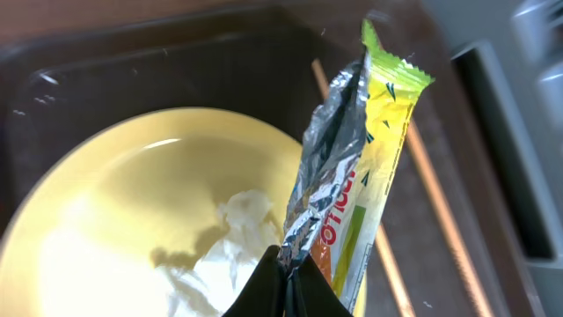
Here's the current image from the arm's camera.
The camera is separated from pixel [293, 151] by 0.171 m.
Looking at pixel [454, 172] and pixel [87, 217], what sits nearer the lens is pixel [87, 217].
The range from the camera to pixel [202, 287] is 0.162 m.
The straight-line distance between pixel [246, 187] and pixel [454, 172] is 0.142 m.
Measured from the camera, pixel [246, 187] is 0.172 m away.
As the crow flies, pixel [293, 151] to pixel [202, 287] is 0.094 m.
